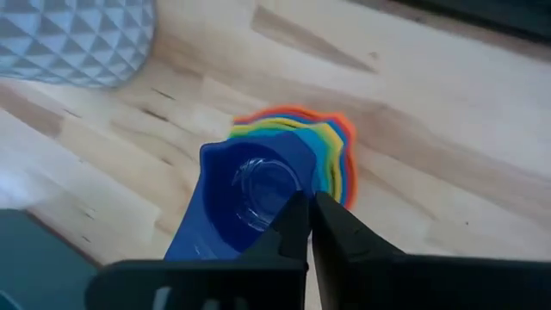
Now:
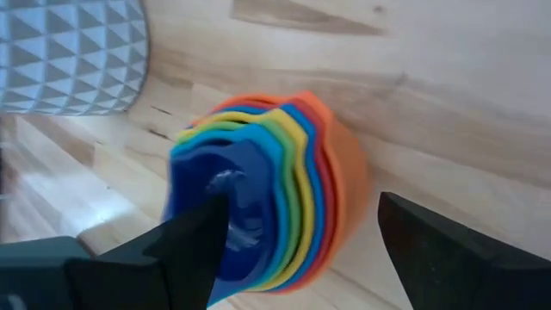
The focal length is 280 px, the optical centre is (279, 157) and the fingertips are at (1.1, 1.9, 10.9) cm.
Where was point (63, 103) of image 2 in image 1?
[65, 75]
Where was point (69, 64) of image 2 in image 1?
[87, 40]
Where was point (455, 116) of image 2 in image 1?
[417, 139]
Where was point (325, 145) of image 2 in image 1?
[350, 150]
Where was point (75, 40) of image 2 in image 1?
[97, 18]
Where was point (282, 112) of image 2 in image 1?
[328, 125]
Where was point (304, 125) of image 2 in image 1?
[341, 136]
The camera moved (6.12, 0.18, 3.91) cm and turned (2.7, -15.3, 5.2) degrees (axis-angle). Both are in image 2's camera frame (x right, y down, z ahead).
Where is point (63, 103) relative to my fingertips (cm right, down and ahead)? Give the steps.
Match in image 1: (65, 75)
Lens distortion: small
Without the rotation = (65, 75) rotated by (-2.7, 15.3, -5.2) degrees = (162, 113)
Parallax in x = 162 - 63 = 99 px
Pixels from centre = 162 - 279 = -117 px
Depth = (focal length * move right - pixels from centre * move ahead) / parallax = (280 * 6.12 - (-117) * 3.91) / 99 = (1713.6 - (-457.47)) / 99 = 2171.07 / 99 = 21.9 cm
Right of the camera ≈ -17.1 cm
Down from the camera ≈ -4.3 cm
Offset = (right, down, depth) - fingertips = (-17.1, -4.3, 21.9) - (1.1, 1.9, 10.9) = (-18.2, -6.2, 11.0) cm
Between the fingers? no
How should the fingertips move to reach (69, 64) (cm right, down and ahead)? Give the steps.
Match in image 1: (87, 40)
Lens distortion: small
Without the rotation = (87, 40) rotated by (-2.7, 15.3, -5.2) degrees = (176, 81)
Parallax in x = 176 - 69 = 107 px
Pixels from centre = 176 - 279 = -103 px
Depth = (focal length * move right - pixels from centre * move ahead) / parallax = (280 * 6.12 - (-103) * 3.91) / 107 = (1713.6 - (-402.73)) / 107 = 2116.33 / 107 = 19.8 cm
Right of the camera ≈ -15.1 cm
Down from the camera ≈ -6.7 cm
Offset = (right, down, depth) - fingertips = (-15.1, -6.7, 19.8) - (1.1, 1.9, 10.9) = (-16.2, -8.6, 8.9) cm
Between the fingers? no
